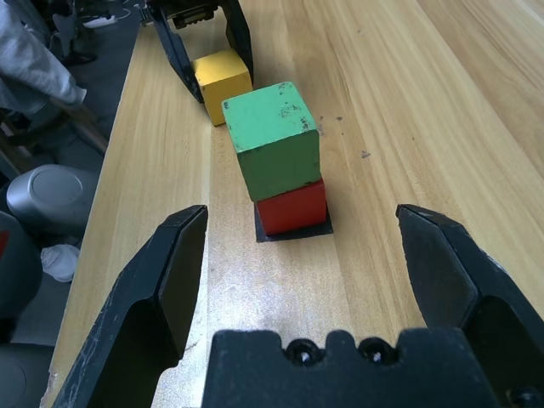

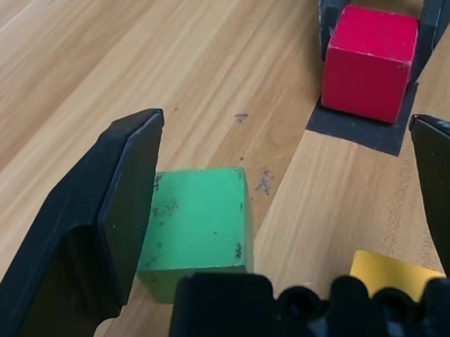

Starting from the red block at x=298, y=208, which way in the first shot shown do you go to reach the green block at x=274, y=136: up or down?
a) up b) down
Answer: a) up
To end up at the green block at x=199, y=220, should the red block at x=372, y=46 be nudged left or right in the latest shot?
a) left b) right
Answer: a) left
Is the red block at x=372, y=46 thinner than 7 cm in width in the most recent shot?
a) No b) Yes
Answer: b) Yes
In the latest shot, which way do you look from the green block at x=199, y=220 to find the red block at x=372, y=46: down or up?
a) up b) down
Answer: a) up
